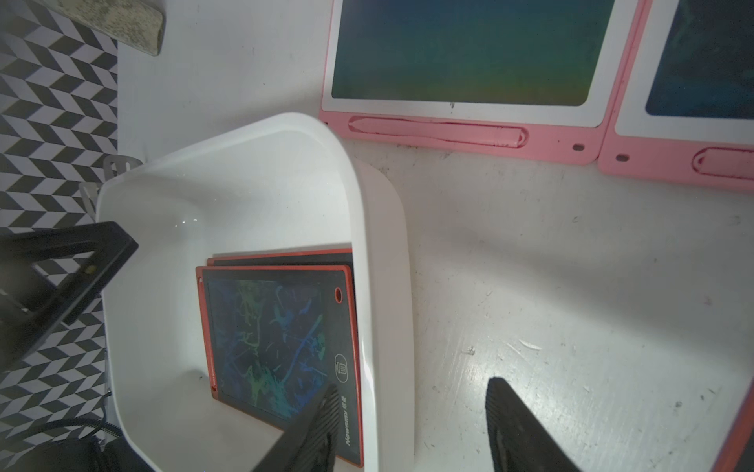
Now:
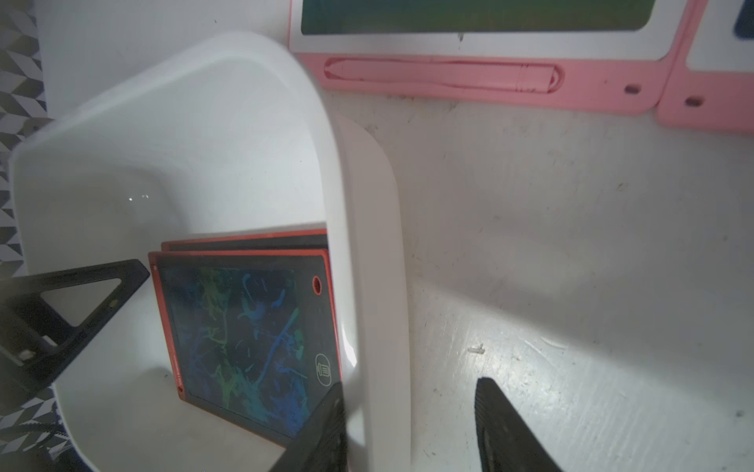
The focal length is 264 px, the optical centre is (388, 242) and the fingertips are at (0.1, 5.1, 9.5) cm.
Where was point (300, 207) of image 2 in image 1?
[326, 230]
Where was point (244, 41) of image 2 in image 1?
[295, 118]
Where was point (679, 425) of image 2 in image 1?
[632, 415]
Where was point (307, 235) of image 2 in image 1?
[332, 253]
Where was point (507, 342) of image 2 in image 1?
[492, 344]
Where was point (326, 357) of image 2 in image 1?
[344, 357]
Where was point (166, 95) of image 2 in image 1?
[232, 151]
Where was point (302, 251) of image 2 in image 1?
[327, 266]
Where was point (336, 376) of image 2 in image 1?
[353, 373]
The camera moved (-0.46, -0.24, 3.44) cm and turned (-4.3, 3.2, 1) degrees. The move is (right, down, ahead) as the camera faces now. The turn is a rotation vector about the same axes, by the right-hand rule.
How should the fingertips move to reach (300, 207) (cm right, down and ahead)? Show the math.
In image 1: (326, 230)
Lens distortion: small
Corrected for the turn = (326, 230) rotated by (4.3, -3.2, -1) degrees = (309, 211)
Shift in x = 309 - 300 = 9 px, too small to triangulate
Depth ≈ 16.0 cm
Right of the camera = (x - centre x) · depth / focal length = (300 - 388) · 16.0 / 264 = -5.3 cm
Down from the camera = (y - centre y) · depth / focal length = (207 - 242) · 16.0 / 264 = -2.1 cm
From the fingertips = (right, down, depth) - fingertips = (-5.3, -2.1, 16.0) - (0.1, 5.1, 9.5) = (-5.4, -7.2, 6.5) cm
Between the fingers? no
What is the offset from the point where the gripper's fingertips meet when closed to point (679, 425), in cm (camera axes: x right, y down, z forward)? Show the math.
In image 1: (632, 415)
Lens distortion: small
Corrected for the turn = (632, 415) rotated by (4.3, -3.2, -1) degrees = (599, 377)
Shift in x = 599 - 679 = -80 px
Pixels from centre = 599 - 388 = 211 px
Depth = (focal length · move right - pixels from centre · move ahead) / shift = (264 · (-0.46) - 211 · 3.44) / (-80) = (-121.44 - 725.84) / (-80) = -847.28 / (-80) = 10.6 cm
Right of the camera ≈ 11.7 cm
Down from the camera ≈ 6.9 cm
From the fingertips = (right, down, depth) - fingertips = (11.7, 6.9, 10.6) - (0.1, 5.1, 9.5) = (11.6, 1.8, 1.1) cm
Between the fingers? no
